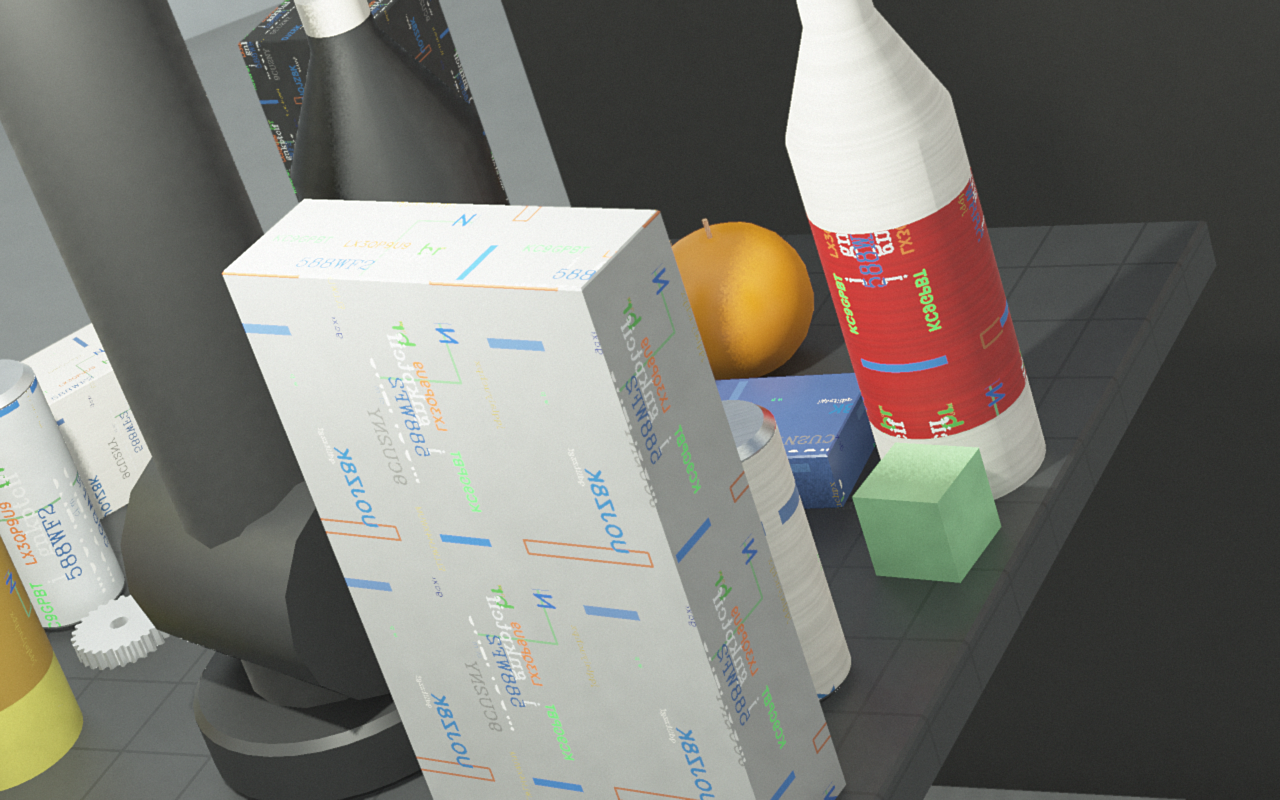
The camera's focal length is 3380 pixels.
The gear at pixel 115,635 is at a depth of 167 centimetres.
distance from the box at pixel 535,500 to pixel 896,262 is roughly 26 centimetres
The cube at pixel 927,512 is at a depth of 150 centimetres.
